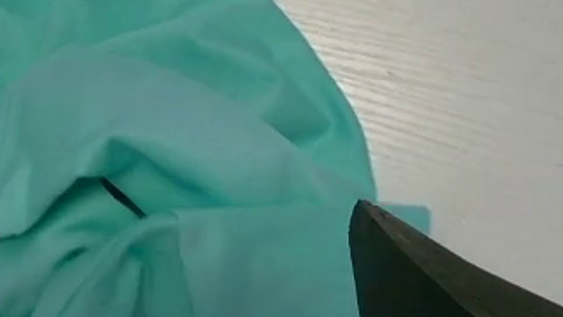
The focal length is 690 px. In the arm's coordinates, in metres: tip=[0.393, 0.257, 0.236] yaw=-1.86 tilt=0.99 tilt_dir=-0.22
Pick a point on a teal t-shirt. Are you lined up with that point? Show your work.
Teal t-shirt: pixel (147, 67)
Spot straight below the gripper: (216, 218)
Error right in the image ≈ -0.032 m
Error up in the image ≈ 0.067 m
Image right, in the arm's axes = (cos(yaw), sin(yaw)) = (cos(-1.86), sin(-1.86)) = (-0.285, -0.958)
Image up, in the arm's axes = (-sin(yaw), cos(yaw)) = (0.958, -0.285)
Move = error right × image right + error up × image up = -0.032 × (-0.285, -0.958) + 0.067 × (0.958, -0.285) = (0.073, 0.012) m
Target = tip + move = (0.393, 0.257) + (0.073, 0.012) = (0.466, 0.269) m
Distance to move = √(0.073² + 0.012²) = 0.074 m
Lined up (within 0.02 m)? 0.074 ≥ 0.02, so no
